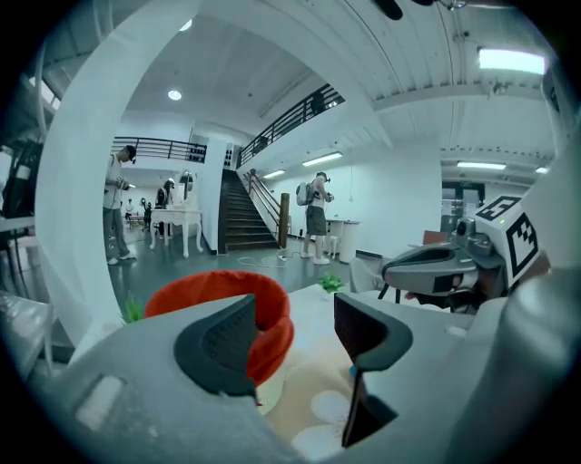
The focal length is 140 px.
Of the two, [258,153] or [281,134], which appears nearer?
[281,134]

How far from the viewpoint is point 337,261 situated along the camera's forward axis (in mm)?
2527

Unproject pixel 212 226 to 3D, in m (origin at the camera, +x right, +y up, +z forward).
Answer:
(-1.411, 0.026, 2.209)

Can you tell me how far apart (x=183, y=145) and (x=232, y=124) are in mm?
2320

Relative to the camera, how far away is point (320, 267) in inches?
86.17

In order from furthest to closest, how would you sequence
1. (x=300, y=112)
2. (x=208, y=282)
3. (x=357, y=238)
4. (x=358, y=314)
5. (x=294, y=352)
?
(x=300, y=112) → (x=357, y=238) → (x=294, y=352) → (x=208, y=282) → (x=358, y=314)

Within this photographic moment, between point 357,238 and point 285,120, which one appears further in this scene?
point 285,120

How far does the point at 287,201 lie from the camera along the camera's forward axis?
9.909 feet

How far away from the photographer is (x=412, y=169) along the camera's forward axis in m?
2.10

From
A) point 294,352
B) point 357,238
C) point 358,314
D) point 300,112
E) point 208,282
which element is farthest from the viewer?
point 300,112

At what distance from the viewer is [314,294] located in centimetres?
49.9

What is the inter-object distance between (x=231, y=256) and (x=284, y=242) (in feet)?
4.11

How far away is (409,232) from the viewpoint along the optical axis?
2.22 m

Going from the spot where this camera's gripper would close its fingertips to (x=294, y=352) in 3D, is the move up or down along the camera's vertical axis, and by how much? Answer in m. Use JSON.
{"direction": "down", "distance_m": 0.224}

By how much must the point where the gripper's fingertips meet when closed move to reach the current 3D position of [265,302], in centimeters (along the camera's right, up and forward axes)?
(-5.4, -7.0, 9.8)

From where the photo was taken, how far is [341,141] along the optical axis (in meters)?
2.83

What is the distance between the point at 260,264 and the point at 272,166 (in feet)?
12.17

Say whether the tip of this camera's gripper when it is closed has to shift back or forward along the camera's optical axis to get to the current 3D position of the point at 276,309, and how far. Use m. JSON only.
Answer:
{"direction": "forward", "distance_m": 0.077}

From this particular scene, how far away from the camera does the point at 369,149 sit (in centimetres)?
272.9

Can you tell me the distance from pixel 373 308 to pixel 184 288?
0.24 m

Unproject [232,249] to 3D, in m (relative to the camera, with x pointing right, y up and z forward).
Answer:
(-1.196, -0.439, 2.570)

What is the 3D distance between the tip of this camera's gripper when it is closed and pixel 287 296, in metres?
0.08

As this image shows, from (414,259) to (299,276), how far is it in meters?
1.79

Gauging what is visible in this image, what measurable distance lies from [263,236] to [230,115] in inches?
225.31

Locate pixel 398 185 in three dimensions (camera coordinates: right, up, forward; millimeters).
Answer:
(2175, 873, 2348)

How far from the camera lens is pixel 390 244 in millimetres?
2512

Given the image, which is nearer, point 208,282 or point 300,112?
point 208,282
